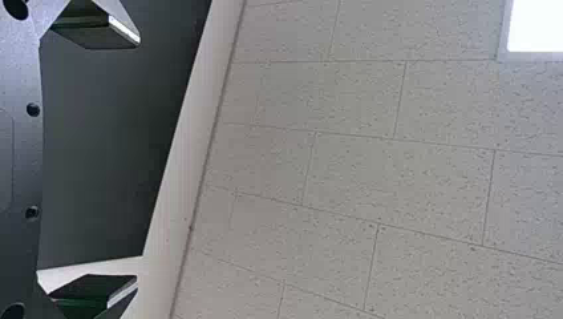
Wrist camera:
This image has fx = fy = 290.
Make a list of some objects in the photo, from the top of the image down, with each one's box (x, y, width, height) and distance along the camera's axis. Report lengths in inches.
large black panel: [39, 0, 172, 268], 34.2 in
white ceiling light: [498, 0, 65, 60], 35.1 in

